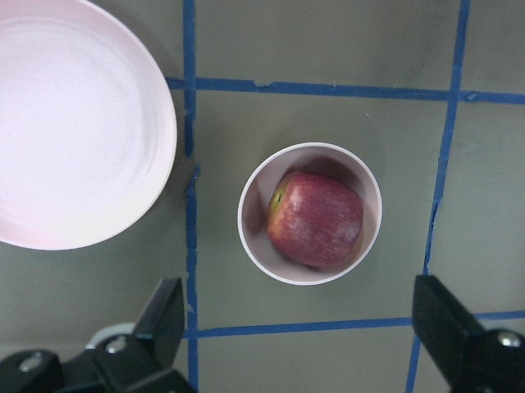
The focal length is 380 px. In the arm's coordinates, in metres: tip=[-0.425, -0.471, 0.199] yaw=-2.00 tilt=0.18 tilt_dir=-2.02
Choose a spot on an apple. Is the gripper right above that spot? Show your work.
Apple: pixel (315, 219)
Going straight down, the gripper lands at: (252, 200)
Offset right in the image ≈ 0.044 m
Offset up in the image ≈ -0.009 m
Image right, in the arm's axes = (cos(yaw), sin(yaw)) = (cos(-2.00), sin(-2.00)) = (-0.416, -0.909)
Image up, in the arm's axes = (-sin(yaw), cos(yaw)) = (0.909, -0.416)
Move = offset right × image right + offset up × image up = 0.044 × (-0.416, -0.909) + (-0.009) × (0.909, -0.416) = (-0.026, -0.036) m
New position = tip + move = (-0.425, -0.471) + (-0.026, -0.036) = (-0.451, -0.507) m
Length of the move = √((-0.026)² + (-0.036)²) = 0.044 m
Lined up (within 0.02 m)? 0.044 ≥ 0.02, so no
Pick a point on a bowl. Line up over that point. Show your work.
Bowl: pixel (246, 237)
Going straight down, the gripper lands at: (252, 200)
Offset right in the image ≈ -0.008 m
Offset up in the image ≈ -0.027 m
Image right, in the arm's axes = (cos(yaw), sin(yaw)) = (cos(-2.00), sin(-2.00)) = (-0.416, -0.909)
Image up, in the arm's axes = (-sin(yaw), cos(yaw)) = (0.909, -0.416)
Move = offset right × image right + offset up × image up = -0.008 × (-0.416, -0.909) + (-0.027) × (0.909, -0.416) = (-0.021, 0.019) m
New position = tip + move = (-0.425, -0.471) + (-0.021, 0.019) = (-0.446, -0.452) m
Length of the move = √((-0.021)² + 0.019²) = 0.028 m
Lined up before the move (within 0.02 m)? 0.028 ≥ 0.02, so no
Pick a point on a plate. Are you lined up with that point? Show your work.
Plate: pixel (74, 123)
Going straight down, the gripper lands at: (252, 200)
Offset right in the image ≈ -0.141 m
Offset up in the image ≈ 0.066 m
Image right, in the arm's axes = (cos(yaw), sin(yaw)) = (cos(-2.00), sin(-2.00)) = (-0.416, -0.909)
Image up, in the arm's axes = (-sin(yaw), cos(yaw)) = (0.909, -0.416)
Move = offset right × image right + offset up × image up = -0.141 × (-0.416, -0.909) + 0.066 × (0.909, -0.416) = (0.119, 0.101) m
New position = tip + move = (-0.425, -0.471) + (0.119, 0.101) = (-0.306, -0.370) m
Length of the move = √(0.119² + 0.101²) = 0.156 m
Lined up (within 0.02 m)? 0.156 ≥ 0.02, so no
